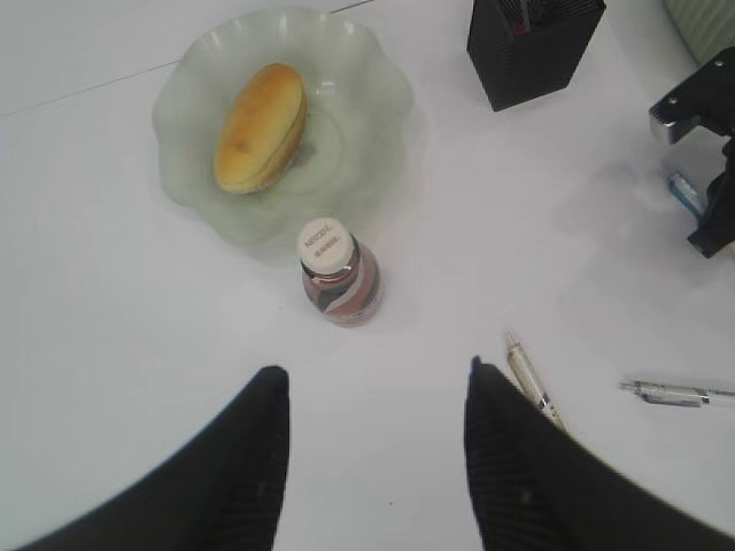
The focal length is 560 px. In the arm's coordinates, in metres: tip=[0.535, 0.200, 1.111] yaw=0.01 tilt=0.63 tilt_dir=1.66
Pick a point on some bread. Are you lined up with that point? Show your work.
Bread: at (264, 125)
Where the gripper would land, going straight down: (396, 404)
Error right in the image ≈ -0.105 m
Error up in the image ≈ 0.218 m
Image right, in the arm's axes = (cos(yaw), sin(yaw)) = (cos(0.01), sin(0.01)) = (1.000, 0.010)
Image up, in the arm's axes = (-sin(yaw), cos(yaw)) = (-0.010, 1.000)
Move = error right × image right + error up × image up = -0.105 × (1.000, 0.010) + 0.218 × (-0.010, 1.000) = (-0.107, 0.217) m
Goal = tip + move = (0.535, 0.200) + (-0.107, 0.217) = (0.428, 0.417) m
Length of the move = √((-0.107)² + 0.217²) = 0.242 m
Lined up (within 0.02 m)? 0.242 ≥ 0.02, so no
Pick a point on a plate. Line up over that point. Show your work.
Plate: at (340, 175)
Where the gripper would land, going straight down: (396, 404)
Error right in the image ≈ -0.050 m
Error up in the image ≈ 0.201 m
Image right, in the arm's axes = (cos(yaw), sin(yaw)) = (cos(0.01), sin(0.01)) = (1.000, 0.010)
Image up, in the arm's axes = (-sin(yaw), cos(yaw)) = (-0.010, 1.000)
Move = error right × image right + error up × image up = -0.050 × (1.000, 0.010) + 0.201 × (-0.010, 1.000) = (-0.052, 0.201) m
Goal = tip + move = (0.535, 0.200) + (-0.052, 0.201) = (0.483, 0.401) m
Length of the move = √((-0.052)² + 0.201²) = 0.208 m
Already lined up (within 0.02 m)? 0.208 ≥ 0.02, so no
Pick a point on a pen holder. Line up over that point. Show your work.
Pen holder: at (521, 63)
Where the gripper would land, going straight down: (396, 404)
Error right in the image ≈ 0.102 m
Error up in the image ≈ 0.264 m
Image right, in the arm's axes = (cos(yaw), sin(yaw)) = (cos(0.01), sin(0.01)) = (1.000, 0.010)
Image up, in the arm's axes = (-sin(yaw), cos(yaw)) = (-0.010, 1.000)
Move = error right × image right + error up × image up = 0.102 × (1.000, 0.010) + 0.264 × (-0.010, 1.000) = (0.099, 0.265) m
Goal = tip + move = (0.535, 0.200) + (0.099, 0.265) = (0.634, 0.465) m
Length of the move = √(0.099² + 0.265²) = 0.283 m
Already lined up (within 0.02 m)? 0.283 ≥ 0.02, so no
